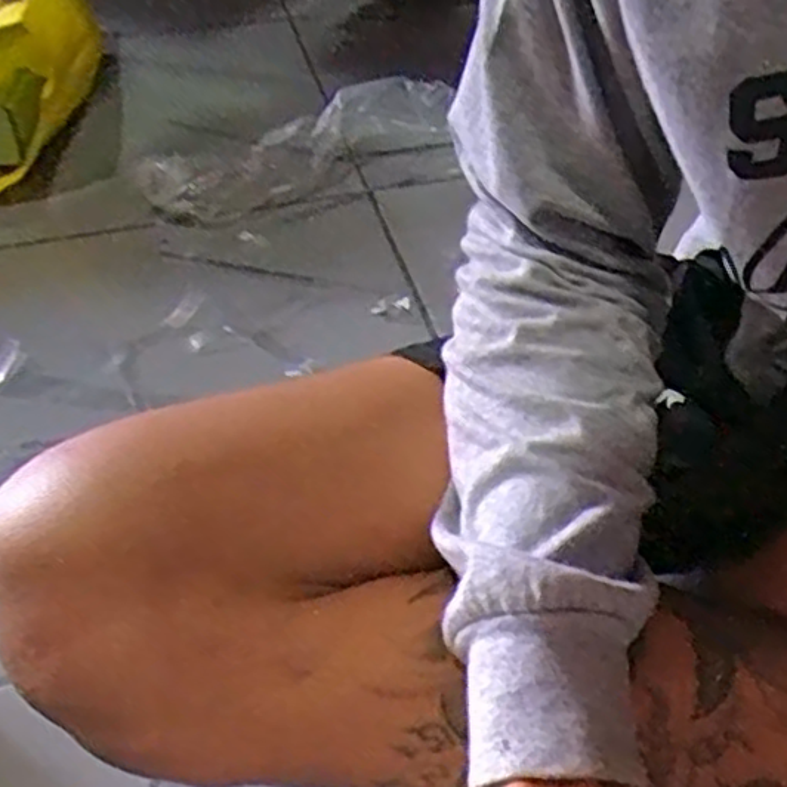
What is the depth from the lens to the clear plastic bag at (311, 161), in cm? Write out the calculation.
Edge pixels: (148, 203), (452, 93)
Real size across the line of sight ≈ 28.0 cm
Apparent size = √((452 - 148)² + (203 - 93)²) = 323 px
Focal length ≈ 900 px
Depth = focal length × real size / apparent size = 900 × 28.0 / 323 = 78.0 cm
